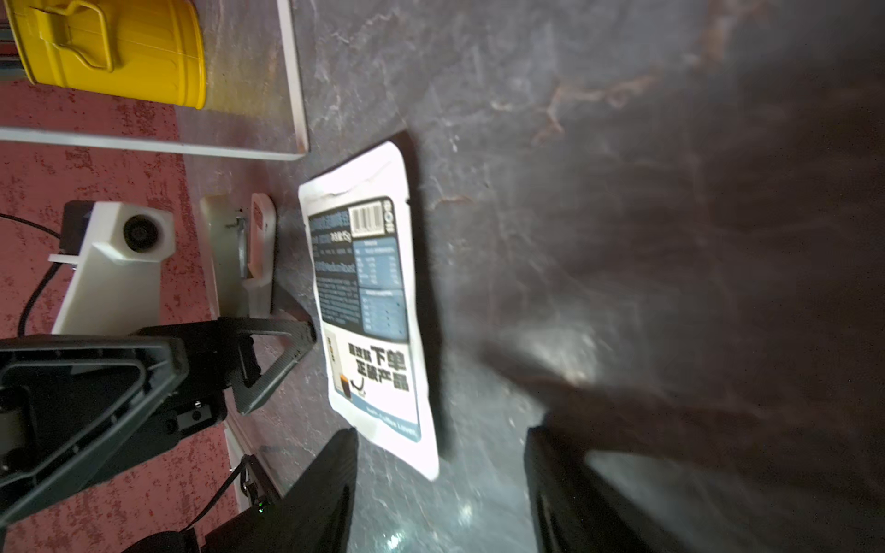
Needed: the hand-frame displacement taking the fingertips to the yellow pen bucket near x=109, y=47. [cm] A rough figure will do.
27 left, 13 up, 24 forward
